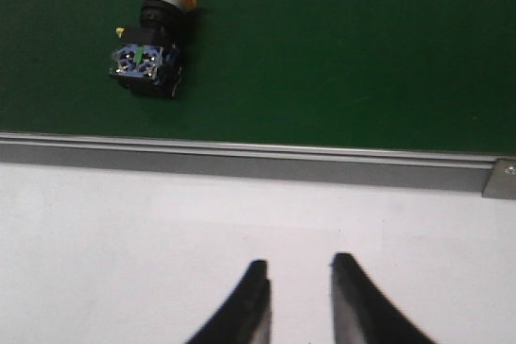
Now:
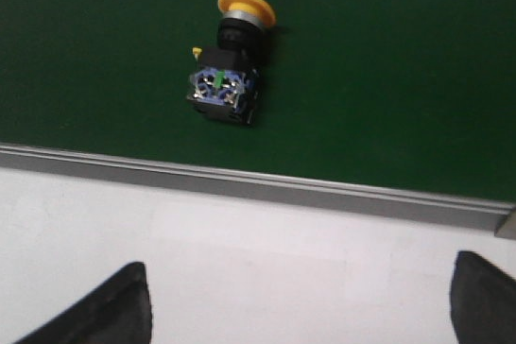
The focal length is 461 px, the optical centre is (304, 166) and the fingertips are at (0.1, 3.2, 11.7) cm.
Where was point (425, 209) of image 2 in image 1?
[413, 172]
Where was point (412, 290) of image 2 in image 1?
[405, 252]
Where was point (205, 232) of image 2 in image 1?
[202, 211]
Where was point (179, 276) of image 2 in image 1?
[180, 255]
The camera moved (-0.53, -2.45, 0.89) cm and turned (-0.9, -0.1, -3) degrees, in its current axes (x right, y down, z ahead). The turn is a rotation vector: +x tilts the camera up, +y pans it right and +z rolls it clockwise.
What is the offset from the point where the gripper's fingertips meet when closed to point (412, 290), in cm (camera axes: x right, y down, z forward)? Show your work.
In image 1: (405, 252)
Lens distortion: small
With the camera's turn undone = (405, 252) rotated by (0.9, 0.1, 3) degrees = (401, 250)
Shift in y = 250 - 290 = -40 px
Pixels from centre = 250 - 166 = 84 px
Depth = (focal length × move down - pixels from centre × move ahead) / shift = (461 × (-2.45) - 84 × 0.89) / (-40) = (-1129.45 - 74.76) / (-40) = -1204.21 / (-40) = 30.1 cm
Right of the camera = (x - centre x) × depth / focal length = (412 - 304) × 30.1 / 461 = 7.1 cm
Down from the camera = (y - centre y) × depth / focal length = (290 - 166) × 30.1 / 461 = 8.1 cm
From the fingertips = (right, down, depth) - fingertips = (7.1, 8.1, 30.1) - (0.1, 3.2, 11.7) = (7.0, 4.9, 18.4) cm
Between the fingers? no
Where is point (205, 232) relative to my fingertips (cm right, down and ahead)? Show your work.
In image 1: (202, 211)
Lens distortion: small
With the camera's turn undone = (202, 211) rotated by (0.9, 0.1, 3) degrees = (201, 198)
Shift in y = 198 - 232 = -34 px
Pixels from centre = 198 - 166 = 32 px
Depth = (focal length × move down - pixels from centre × move ahead) / shift = (461 × (-2.45) - 32 × 0.89) / (-34) = (-1129.45 - 28.48) / (-34) = -1157.93 / (-34) = 34.1 cm
Right of the camera = (x - centre x) × depth / focal length = (205 - 304) × 34.1 / 461 = -7.3 cm
Down from the camera = (y - centre y) × depth / focal length = (232 - 166) × 34.1 / 461 = 4.9 cm
From the fingertips = (right, down, depth) - fingertips = (-7.3, 4.9, 34.1) - (0.1, 3.2, 11.7) = (-7.4, 1.7, 22.4) cm
Between the fingers? no
